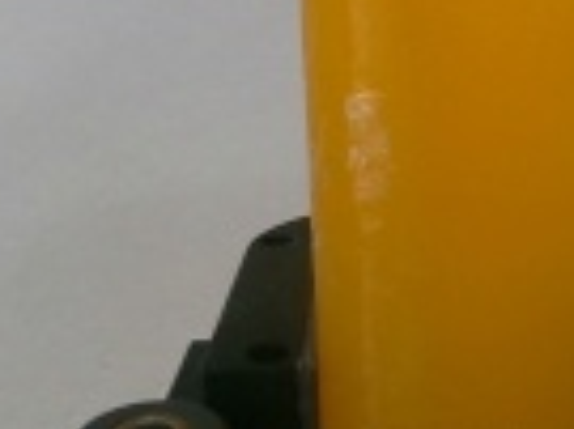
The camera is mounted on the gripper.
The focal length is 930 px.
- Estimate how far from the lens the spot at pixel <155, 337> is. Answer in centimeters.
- 18.1 cm
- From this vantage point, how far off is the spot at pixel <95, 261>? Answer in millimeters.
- 188 mm
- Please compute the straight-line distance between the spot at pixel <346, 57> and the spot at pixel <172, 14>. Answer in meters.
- 0.127 m
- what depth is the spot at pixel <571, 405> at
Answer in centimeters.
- 7.4 cm
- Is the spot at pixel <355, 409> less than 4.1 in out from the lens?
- yes
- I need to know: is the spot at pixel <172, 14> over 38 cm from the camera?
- no
